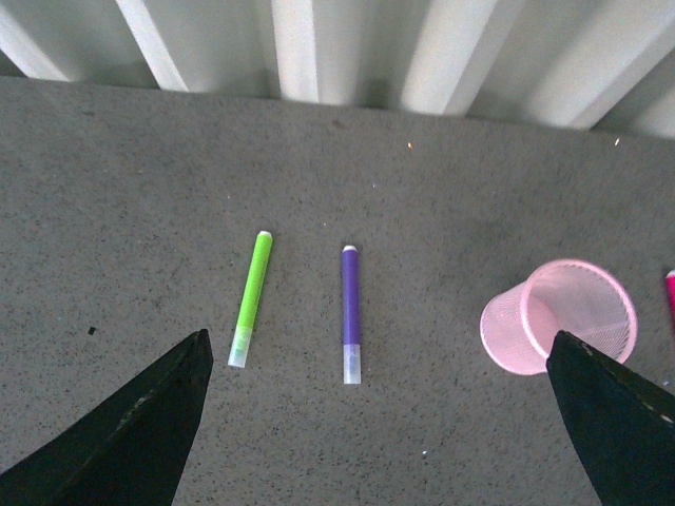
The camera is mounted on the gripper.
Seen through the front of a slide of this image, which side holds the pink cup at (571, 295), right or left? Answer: right
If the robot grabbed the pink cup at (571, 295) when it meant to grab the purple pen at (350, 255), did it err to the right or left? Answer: right
